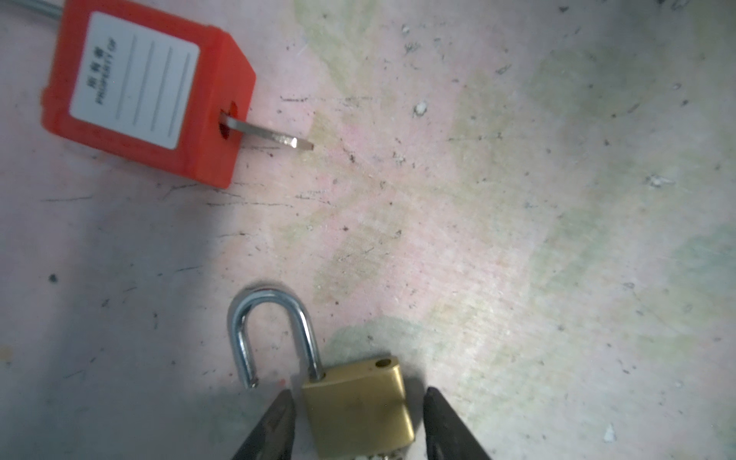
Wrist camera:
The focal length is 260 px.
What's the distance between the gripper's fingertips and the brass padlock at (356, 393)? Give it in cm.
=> around 0.8 cm
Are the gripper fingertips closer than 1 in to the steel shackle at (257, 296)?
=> no
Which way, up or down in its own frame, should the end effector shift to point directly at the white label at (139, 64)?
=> up
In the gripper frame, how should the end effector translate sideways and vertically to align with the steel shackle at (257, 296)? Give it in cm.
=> left: 3.6 cm, up: 3.2 cm
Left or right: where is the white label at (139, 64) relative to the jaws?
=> left
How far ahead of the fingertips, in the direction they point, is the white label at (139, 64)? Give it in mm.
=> around 24 mm
